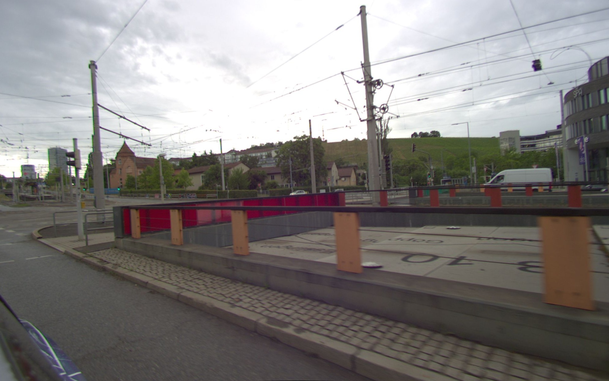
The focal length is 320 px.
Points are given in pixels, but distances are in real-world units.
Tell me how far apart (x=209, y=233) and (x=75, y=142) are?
5371mm

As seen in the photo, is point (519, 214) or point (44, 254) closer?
point (44, 254)

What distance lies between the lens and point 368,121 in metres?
18.4

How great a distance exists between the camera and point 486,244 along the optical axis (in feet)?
21.3

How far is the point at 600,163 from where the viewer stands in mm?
47138

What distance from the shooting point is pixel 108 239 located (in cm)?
981

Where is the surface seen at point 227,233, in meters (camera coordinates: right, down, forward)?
(-2.24, 1.33, 9.83)

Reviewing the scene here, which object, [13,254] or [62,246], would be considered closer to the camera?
[13,254]

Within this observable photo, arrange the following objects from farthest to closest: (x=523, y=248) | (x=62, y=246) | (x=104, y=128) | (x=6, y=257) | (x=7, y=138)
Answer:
(x=7, y=138), (x=104, y=128), (x=62, y=246), (x=6, y=257), (x=523, y=248)

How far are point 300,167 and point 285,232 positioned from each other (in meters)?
67.7

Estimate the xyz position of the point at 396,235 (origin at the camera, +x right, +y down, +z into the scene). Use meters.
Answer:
(2.68, 1.24, 8.75)

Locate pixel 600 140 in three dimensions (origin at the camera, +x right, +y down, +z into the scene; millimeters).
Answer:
(42891, -6788, 45081)

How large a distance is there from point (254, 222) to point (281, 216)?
1346mm

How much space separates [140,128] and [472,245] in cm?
2633

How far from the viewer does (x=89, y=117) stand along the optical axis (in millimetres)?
19286

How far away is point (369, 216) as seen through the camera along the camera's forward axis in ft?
43.6

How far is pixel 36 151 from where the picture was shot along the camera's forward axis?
1076 inches

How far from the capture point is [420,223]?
39.1ft

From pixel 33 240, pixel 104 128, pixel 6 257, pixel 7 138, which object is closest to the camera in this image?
pixel 6 257

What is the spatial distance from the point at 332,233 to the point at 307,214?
2272 mm

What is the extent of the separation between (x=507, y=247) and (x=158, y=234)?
790cm

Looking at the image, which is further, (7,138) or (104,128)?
(7,138)

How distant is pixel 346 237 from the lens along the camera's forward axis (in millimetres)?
9603
